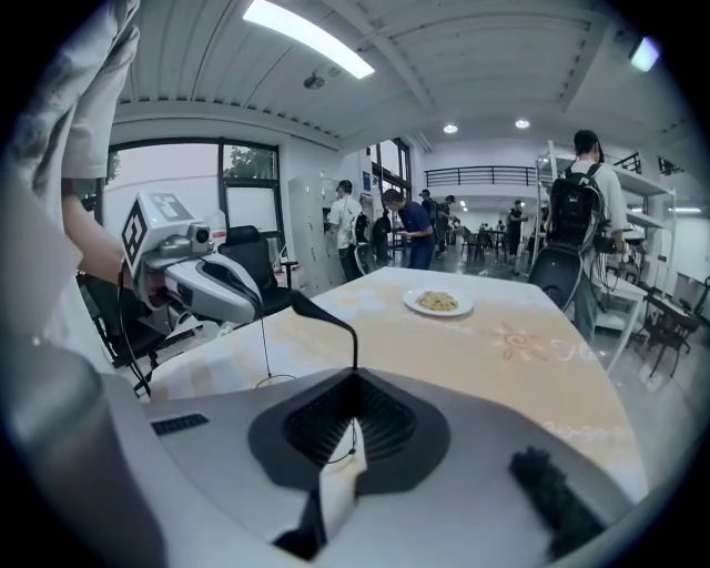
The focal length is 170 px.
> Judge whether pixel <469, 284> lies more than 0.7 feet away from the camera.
Yes
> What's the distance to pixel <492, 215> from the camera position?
11.0 feet, roughly.
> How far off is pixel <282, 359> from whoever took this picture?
Roughly 0.7 feet from the viewpoint.
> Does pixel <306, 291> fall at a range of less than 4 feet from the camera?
No
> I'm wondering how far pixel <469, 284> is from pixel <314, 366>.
1.6 feet or so.
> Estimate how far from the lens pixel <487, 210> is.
The camera is 11.1 feet from pixel <487, 210>.
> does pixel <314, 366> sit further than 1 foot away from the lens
No
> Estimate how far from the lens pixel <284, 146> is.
Roughly 7.0 feet from the viewpoint.
